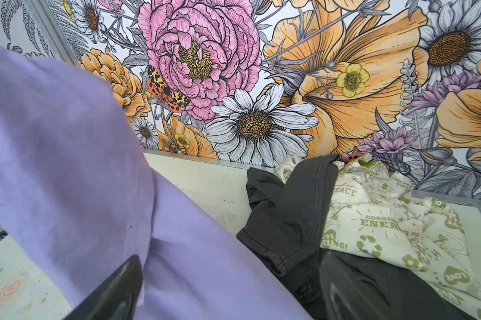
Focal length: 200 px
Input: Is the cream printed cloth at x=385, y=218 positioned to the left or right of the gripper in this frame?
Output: right
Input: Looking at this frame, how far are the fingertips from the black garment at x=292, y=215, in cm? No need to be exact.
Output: 31 cm
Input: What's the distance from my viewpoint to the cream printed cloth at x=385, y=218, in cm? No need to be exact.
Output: 32 cm
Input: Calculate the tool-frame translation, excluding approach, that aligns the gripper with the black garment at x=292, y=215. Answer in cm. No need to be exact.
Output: 12 cm to the right; 18 cm down
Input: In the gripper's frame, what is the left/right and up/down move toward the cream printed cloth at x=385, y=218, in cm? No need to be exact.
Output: 24 cm to the right; 14 cm down
